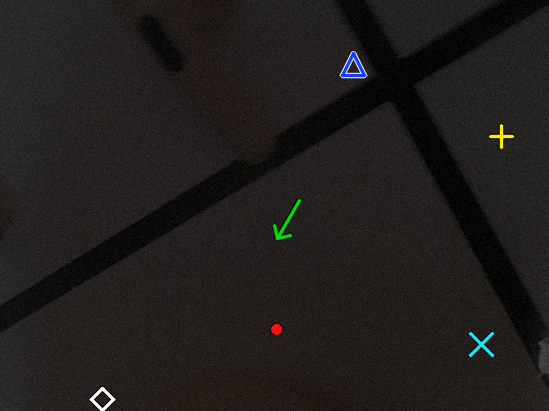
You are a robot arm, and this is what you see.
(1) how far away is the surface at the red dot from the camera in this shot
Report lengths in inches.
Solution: 3.6 inches.
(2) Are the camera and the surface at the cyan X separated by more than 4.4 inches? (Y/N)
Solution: N.
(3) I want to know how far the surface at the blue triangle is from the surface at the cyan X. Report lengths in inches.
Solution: 1.7 inches.
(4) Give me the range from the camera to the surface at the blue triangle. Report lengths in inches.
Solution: 3.4 inches.
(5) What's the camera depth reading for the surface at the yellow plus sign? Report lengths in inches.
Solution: 3.3 inches.
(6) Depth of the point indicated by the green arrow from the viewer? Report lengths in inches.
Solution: 3.5 inches.
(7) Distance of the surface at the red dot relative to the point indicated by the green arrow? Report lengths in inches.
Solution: 0.6 inches.
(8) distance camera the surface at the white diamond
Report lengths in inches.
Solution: 3.8 inches.
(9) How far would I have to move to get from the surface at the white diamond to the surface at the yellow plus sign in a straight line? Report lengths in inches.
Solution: 2.9 inches.
